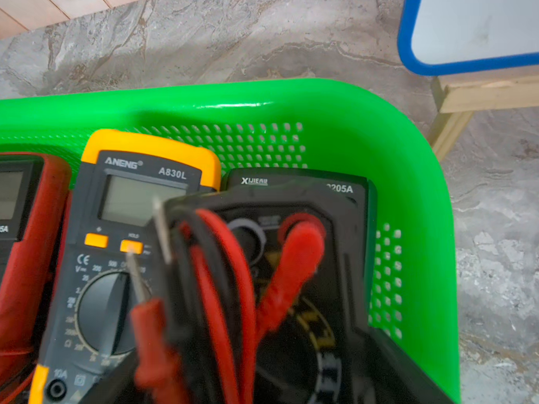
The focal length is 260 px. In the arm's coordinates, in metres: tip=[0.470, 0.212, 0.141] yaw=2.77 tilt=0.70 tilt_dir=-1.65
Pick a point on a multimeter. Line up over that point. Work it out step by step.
Multimeter: at (133, 167)
Spot straight below the gripper: (306, 294)
Error right in the image: about -0.073 m
Error up in the image: about 0.069 m
Image right, in the arm's axes = (cos(yaw), sin(yaw)) = (cos(2.77), sin(2.77)) = (-0.932, 0.363)
Image up, in the arm's axes = (-sin(yaw), cos(yaw)) = (-0.363, -0.932)
Move = error right * image right + error up * image up = -0.073 * (-0.932, 0.363) + 0.069 * (-0.363, -0.932) = (0.043, -0.091) m
Goal = tip + move = (0.470, 0.212) + (0.043, -0.091) = (0.513, 0.121) m
Distance to move = sqrt(0.043^2 + (-0.091)^2) = 0.101 m
Lined up before the move (within 0.02 m)? 0.101 >= 0.02, so no
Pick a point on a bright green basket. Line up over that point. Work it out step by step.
Bright green basket: at (299, 123)
Spot straight below the gripper: (306, 294)
Error right in the image: about 0.007 m (as if seen from straight overhead; perspective puts the point's pixel left of the landing spot)
Error up in the image: about 0.099 m
Image right, in the arm's axes = (cos(yaw), sin(yaw)) = (cos(2.77), sin(2.77)) = (-0.932, 0.363)
Image up, in the arm's axes = (-sin(yaw), cos(yaw)) = (-0.363, -0.932)
Move = error right * image right + error up * image up = 0.007 * (-0.932, 0.363) + 0.099 * (-0.363, -0.932) = (-0.042, -0.090) m
Goal = tip + move = (0.470, 0.212) + (-0.042, -0.090) = (0.428, 0.122) m
Distance to move = sqrt((-0.042)^2 + (-0.090)^2) = 0.099 m
Lined up before the move (within 0.02 m)? 0.099 >= 0.02, so no
